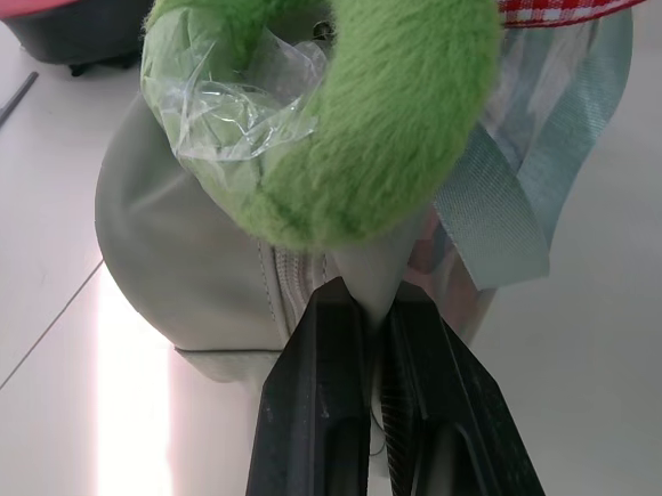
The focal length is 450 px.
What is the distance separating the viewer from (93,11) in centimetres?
33.3

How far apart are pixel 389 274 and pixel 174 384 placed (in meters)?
0.193

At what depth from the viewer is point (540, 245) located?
11.7 centimetres

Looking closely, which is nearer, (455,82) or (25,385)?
(455,82)

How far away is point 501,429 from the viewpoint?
60 millimetres

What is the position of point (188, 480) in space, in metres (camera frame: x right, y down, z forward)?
(-0.065, 0.107, 0.202)

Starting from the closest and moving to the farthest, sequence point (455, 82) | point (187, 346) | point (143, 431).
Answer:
point (455, 82), point (187, 346), point (143, 431)

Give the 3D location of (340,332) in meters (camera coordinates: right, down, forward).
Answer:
(0.002, 0.013, 0.069)

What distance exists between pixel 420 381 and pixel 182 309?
0.087 meters

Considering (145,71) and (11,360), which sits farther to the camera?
(11,360)

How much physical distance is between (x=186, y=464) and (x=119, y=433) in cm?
4.3

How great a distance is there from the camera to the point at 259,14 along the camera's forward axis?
77mm

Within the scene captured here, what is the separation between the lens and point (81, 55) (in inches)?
14.18

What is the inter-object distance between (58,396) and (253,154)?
24.3cm

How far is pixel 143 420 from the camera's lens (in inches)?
8.77

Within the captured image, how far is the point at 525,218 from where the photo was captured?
102mm

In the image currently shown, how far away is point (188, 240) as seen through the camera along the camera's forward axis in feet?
0.372

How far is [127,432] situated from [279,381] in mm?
197

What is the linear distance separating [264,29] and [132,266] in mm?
75

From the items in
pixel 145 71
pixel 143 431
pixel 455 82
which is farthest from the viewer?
pixel 143 431

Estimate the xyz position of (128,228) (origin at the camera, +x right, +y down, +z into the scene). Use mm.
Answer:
(-53, -5, 117)

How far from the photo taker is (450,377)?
0.213 feet

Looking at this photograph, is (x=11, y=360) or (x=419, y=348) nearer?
(x=419, y=348)
